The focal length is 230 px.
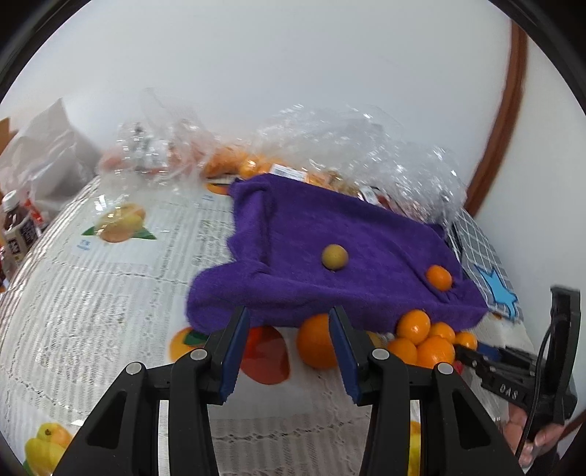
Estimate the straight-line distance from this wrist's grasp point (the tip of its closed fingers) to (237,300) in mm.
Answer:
39

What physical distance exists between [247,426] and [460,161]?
79.2 centimetres

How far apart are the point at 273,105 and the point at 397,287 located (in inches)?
15.25

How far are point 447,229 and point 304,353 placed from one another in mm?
433

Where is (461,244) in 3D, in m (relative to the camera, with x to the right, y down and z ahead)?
(0.350, -0.019, 0.362)

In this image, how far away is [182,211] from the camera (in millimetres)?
244

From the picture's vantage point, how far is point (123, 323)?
125mm

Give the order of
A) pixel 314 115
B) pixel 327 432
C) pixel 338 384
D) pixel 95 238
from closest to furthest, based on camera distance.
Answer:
pixel 327 432, pixel 338 384, pixel 95 238, pixel 314 115

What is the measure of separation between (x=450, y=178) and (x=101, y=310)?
0.557 metres

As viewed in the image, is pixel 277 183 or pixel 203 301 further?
pixel 277 183

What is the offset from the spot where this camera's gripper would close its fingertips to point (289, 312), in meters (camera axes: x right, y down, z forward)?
(0.001, 0.008, 0.033)

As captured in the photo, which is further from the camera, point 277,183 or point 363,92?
point 363,92

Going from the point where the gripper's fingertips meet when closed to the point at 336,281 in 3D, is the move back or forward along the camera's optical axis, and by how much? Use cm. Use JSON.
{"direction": "forward", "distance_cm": 9.5}

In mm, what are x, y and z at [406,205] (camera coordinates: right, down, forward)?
(241, -100, 412)

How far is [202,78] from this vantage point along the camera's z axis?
0.309 meters

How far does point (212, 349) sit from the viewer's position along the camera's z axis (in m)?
0.078

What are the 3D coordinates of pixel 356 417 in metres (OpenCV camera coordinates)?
(0.048, 0.116, 0.124)

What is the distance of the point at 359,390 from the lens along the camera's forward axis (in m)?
0.066

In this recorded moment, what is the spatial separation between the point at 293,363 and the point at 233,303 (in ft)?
0.199

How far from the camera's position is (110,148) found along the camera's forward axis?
0.180 metres

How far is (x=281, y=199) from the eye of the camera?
0.309 metres

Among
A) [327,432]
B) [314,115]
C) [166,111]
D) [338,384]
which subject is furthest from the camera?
[314,115]

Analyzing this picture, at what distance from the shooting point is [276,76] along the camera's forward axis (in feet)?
1.095

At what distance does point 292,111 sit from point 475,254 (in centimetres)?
49.1

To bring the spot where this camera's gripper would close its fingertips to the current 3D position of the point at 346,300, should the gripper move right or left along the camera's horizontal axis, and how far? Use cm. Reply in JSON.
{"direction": "right", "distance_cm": 4.4}

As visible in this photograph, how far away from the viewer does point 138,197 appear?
22.6cm
